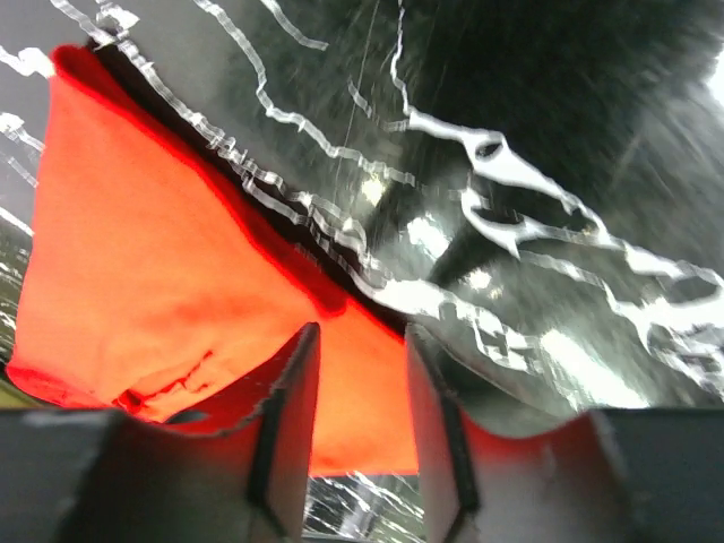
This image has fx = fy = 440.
What depth would a depth sensor at the camera report for the spot at pixel (217, 252)? Measure in inches.
=> It's about 7.1 inches away.
farther from camera: the spot at pixel (111, 223) or the spot at pixel (336, 306)?
=> The spot at pixel (111, 223) is deeper.
Looking at this photo, would you say the spot at pixel (119, 526) is nearer to the camera than the spot at pixel (473, 188)?
=> Yes.
How far is the spot at pixel (227, 352) from me, looking through this camera? Measure in inches.
=> It's 9.4 inches away.
